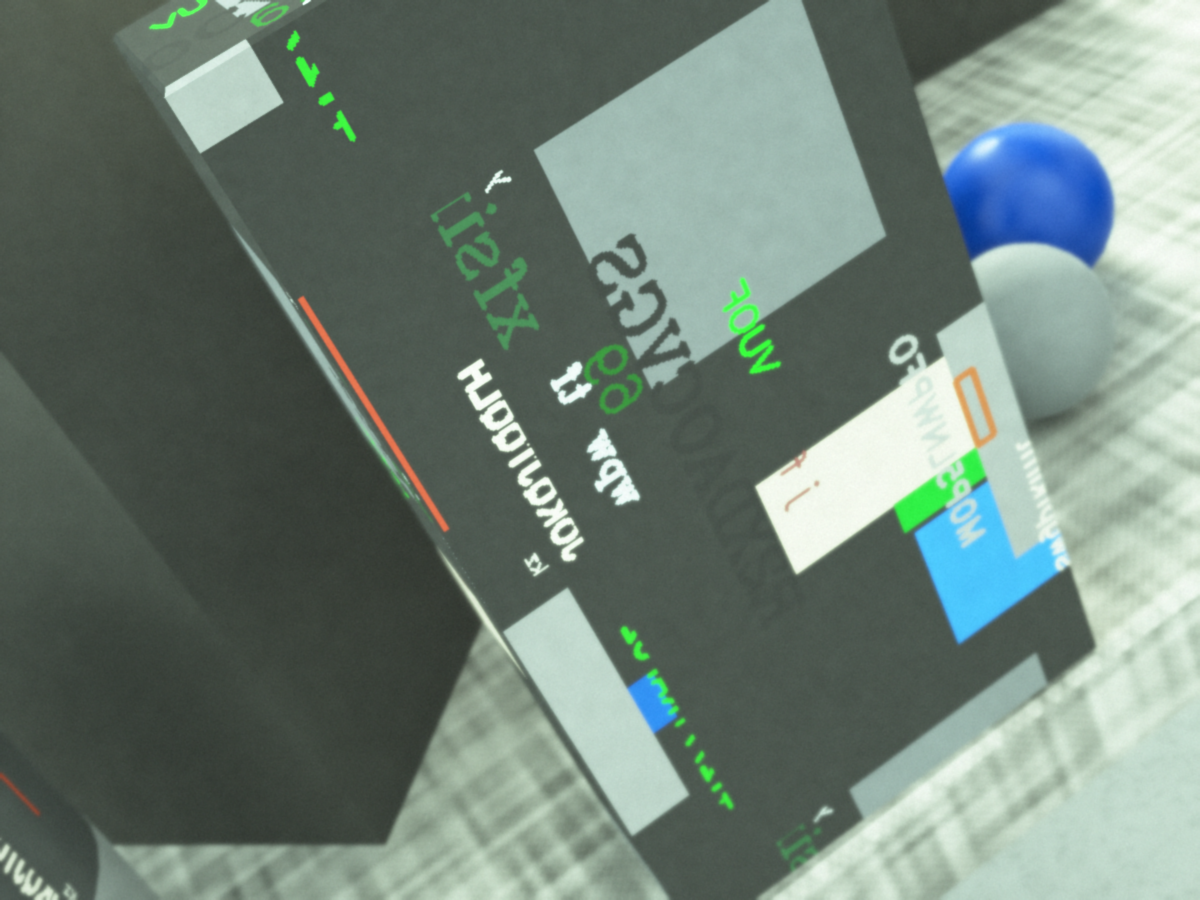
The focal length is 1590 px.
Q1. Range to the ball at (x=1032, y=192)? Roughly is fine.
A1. 37 cm

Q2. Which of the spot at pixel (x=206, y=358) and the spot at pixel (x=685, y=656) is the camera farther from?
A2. The spot at pixel (x=206, y=358)

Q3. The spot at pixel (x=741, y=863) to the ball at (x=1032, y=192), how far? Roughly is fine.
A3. 18 cm

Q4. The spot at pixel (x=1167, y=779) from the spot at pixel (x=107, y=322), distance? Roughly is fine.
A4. 110 cm

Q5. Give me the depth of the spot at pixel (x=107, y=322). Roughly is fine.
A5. 29 cm

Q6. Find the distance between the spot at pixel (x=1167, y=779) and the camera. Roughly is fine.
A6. 122 cm

